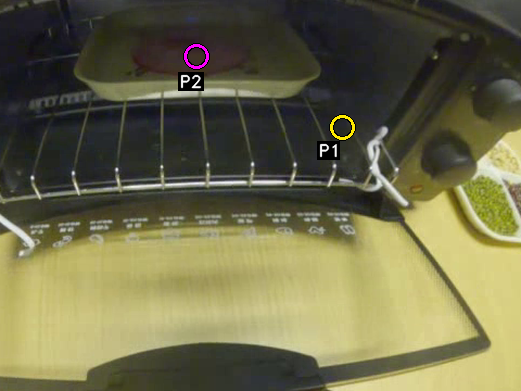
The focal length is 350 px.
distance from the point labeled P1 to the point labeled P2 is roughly 12 cm
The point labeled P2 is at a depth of 24 cm.
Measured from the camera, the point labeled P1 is 22 cm away.
